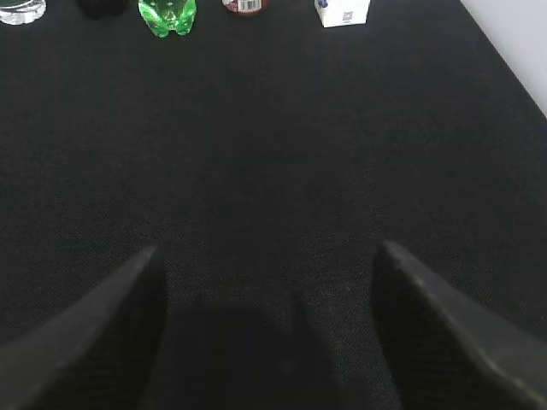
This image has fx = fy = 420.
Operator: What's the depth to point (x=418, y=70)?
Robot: approximately 404mm
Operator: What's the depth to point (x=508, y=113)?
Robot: approximately 366mm
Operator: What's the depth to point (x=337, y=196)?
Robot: approximately 315mm
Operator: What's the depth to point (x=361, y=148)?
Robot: approximately 345mm
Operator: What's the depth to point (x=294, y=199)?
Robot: approximately 314mm
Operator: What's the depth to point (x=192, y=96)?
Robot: approximately 388mm
